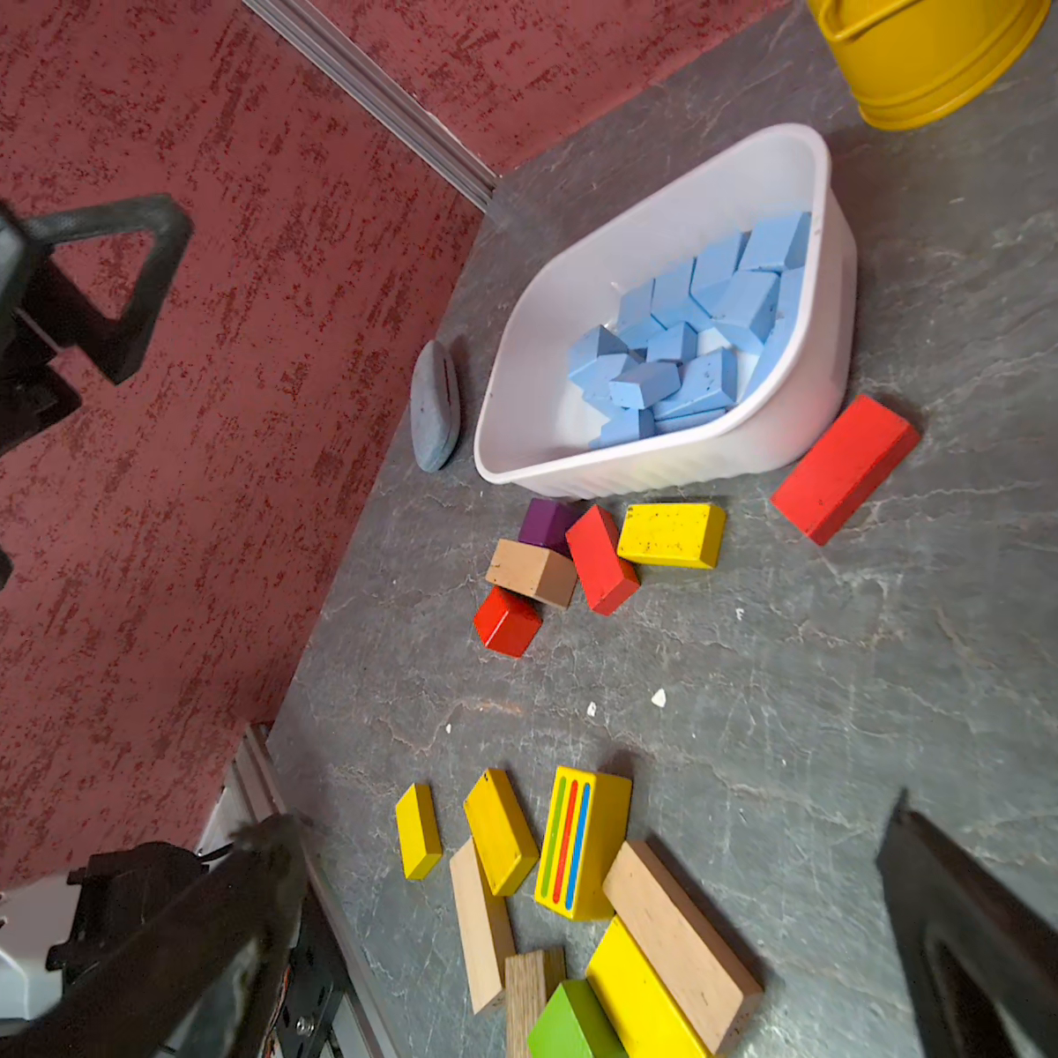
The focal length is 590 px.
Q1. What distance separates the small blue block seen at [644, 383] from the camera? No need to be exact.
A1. I'd estimate 35 centimeters.

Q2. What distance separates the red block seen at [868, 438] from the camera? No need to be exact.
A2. I'd estimate 26 centimeters.

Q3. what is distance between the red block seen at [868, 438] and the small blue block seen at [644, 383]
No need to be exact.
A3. ~13 centimeters

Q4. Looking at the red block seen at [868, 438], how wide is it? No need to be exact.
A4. roughly 3 centimeters

